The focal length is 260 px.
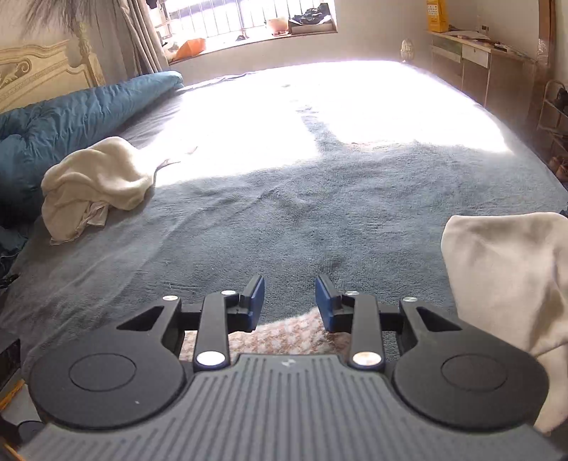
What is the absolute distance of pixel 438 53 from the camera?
4.653 feet

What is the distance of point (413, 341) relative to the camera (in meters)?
0.065

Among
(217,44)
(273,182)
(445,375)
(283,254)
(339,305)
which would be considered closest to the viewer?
(445,375)

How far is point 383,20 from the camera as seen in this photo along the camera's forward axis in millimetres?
1473

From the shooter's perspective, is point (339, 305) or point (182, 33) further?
point (182, 33)

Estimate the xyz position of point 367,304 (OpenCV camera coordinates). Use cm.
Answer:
(2.8, 2.8, 8.8)

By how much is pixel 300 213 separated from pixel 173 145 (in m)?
0.500

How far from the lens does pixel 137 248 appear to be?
1.393ft

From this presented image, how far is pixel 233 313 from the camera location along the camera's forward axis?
0.295ft

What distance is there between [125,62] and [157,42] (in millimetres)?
293

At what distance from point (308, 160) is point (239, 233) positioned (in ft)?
0.698

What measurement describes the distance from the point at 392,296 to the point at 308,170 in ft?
0.953

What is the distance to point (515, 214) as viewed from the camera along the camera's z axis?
327 mm

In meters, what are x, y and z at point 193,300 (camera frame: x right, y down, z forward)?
(-0.126, 0.104, 0.330)

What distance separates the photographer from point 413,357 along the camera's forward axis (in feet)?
0.182

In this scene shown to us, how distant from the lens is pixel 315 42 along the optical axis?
1672 millimetres

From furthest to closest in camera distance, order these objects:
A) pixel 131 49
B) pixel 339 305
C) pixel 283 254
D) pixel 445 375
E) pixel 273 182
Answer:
pixel 131 49, pixel 273 182, pixel 283 254, pixel 339 305, pixel 445 375

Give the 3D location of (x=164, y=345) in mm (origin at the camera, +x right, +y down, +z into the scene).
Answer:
(-35, 35, 65)

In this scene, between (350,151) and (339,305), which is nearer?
(339,305)

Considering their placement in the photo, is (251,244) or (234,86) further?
(234,86)

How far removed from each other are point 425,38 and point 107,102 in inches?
84.41

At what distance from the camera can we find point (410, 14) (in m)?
1.391

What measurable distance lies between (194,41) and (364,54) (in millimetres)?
1410
